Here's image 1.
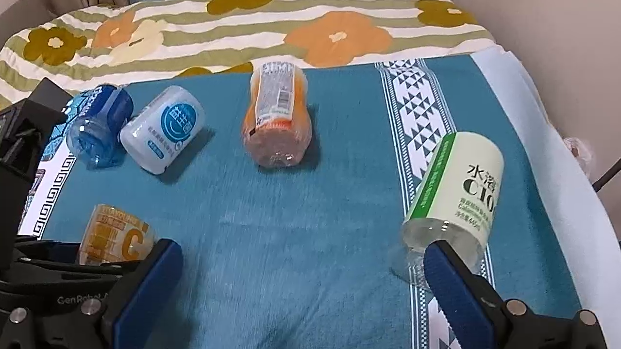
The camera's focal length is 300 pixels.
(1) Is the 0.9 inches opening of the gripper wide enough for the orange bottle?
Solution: No.
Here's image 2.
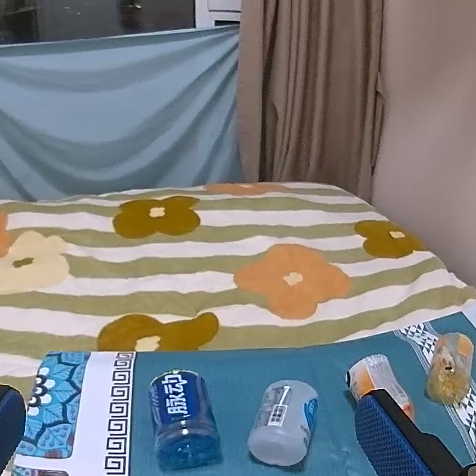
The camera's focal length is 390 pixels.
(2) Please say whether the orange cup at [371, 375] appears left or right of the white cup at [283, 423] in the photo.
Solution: right
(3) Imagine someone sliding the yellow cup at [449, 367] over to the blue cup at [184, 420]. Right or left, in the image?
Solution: left
